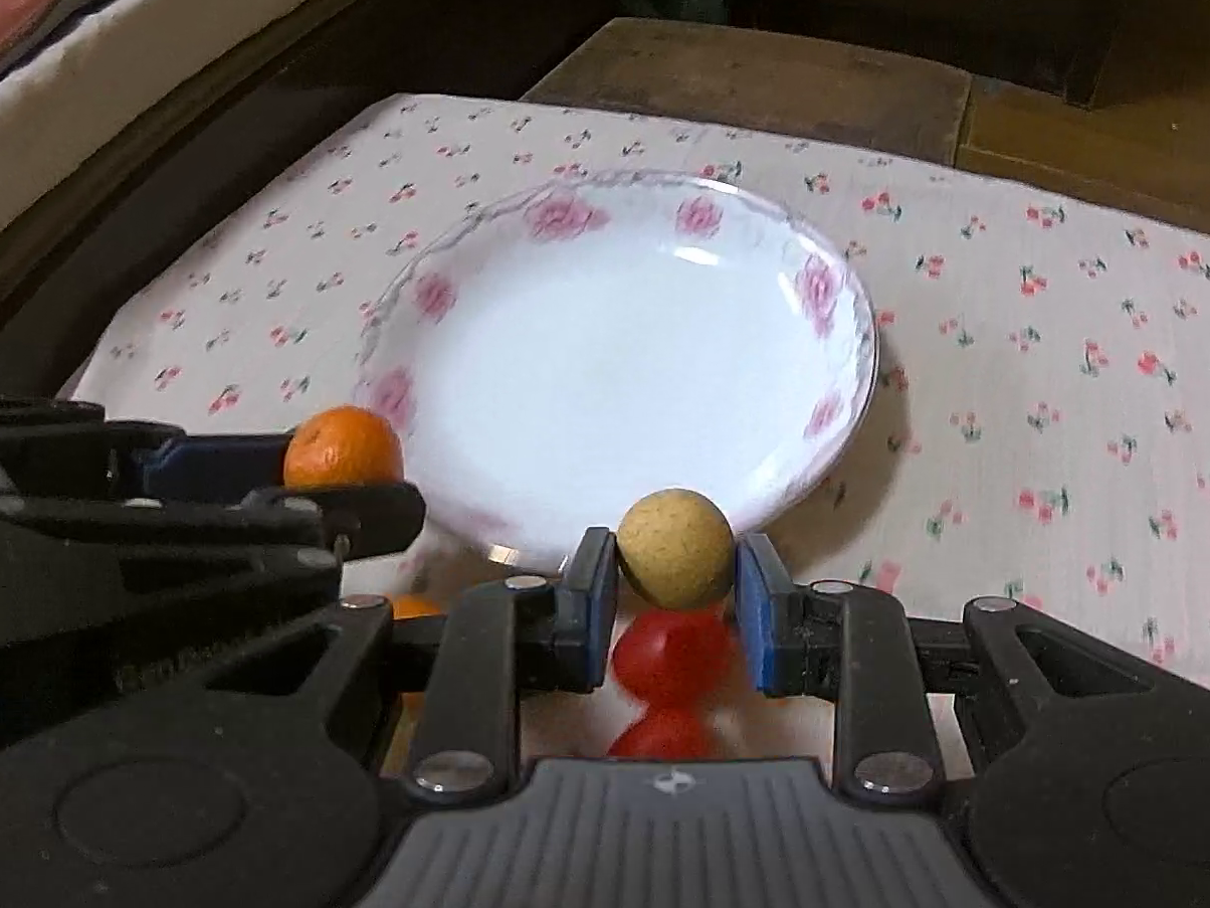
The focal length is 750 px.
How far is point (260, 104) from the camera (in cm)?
38.6
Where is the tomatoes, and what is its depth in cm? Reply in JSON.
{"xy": [671, 659], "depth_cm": 19.2}
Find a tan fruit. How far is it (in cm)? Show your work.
Position in the image: (673, 545)
Opposite edges: (663, 491), (692, 609)
Size in the image = √((692 − 663)² + (609 − 491)²) = 122 px
Actual size ≈ 2.4 cm
Depth = focal length × actual size ÷ size in the image = 750 × 2.4 ÷ 122 = 14.8 cm
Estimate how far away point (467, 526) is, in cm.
21.7
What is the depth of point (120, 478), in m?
0.15
